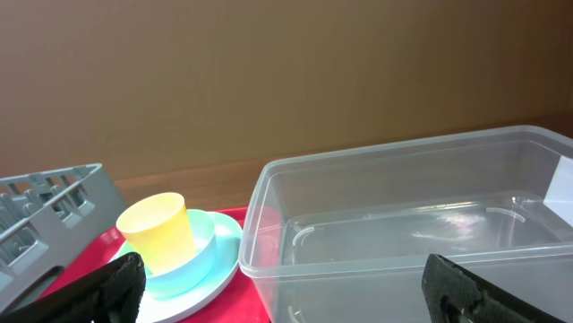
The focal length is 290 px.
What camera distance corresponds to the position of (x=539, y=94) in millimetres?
552

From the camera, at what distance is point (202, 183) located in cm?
58.9

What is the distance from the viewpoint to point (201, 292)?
322 millimetres

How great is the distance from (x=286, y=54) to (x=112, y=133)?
0.427 meters

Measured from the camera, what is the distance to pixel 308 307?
237 mm

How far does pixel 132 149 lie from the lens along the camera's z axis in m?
0.664

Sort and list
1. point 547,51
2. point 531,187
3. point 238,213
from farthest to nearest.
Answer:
point 547,51
point 238,213
point 531,187

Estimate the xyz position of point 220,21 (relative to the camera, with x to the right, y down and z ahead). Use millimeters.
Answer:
(-115, -254, 527)

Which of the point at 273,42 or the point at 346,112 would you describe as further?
the point at 346,112

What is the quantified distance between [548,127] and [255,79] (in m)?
0.550

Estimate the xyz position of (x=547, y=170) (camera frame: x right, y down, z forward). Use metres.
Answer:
(0.282, 0.011, 0.308)

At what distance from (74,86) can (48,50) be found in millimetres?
76

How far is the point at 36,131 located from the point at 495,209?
0.892 metres

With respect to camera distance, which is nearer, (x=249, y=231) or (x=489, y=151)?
(x=249, y=231)

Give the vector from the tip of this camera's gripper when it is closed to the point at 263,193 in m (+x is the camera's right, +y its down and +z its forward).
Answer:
(-0.022, 0.001, 0.223)

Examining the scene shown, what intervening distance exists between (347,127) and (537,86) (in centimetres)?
36.0

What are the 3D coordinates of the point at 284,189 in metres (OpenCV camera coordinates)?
(0.001, 0.038, 0.382)

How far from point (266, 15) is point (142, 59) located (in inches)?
10.19

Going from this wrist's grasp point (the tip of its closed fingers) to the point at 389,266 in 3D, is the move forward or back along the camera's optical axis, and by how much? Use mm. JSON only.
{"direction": "forward", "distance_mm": 101}

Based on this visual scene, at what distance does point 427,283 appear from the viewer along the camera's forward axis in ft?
0.304

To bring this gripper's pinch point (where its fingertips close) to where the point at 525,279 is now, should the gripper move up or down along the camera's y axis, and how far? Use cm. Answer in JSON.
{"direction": "down", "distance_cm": 4.6}

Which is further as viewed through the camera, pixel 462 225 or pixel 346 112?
pixel 346 112

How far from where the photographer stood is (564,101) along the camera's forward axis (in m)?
0.555

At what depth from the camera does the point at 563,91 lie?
0.546 meters

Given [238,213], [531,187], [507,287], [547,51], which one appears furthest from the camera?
[547,51]

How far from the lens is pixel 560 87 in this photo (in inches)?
21.39

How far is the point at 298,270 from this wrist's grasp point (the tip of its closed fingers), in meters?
0.119
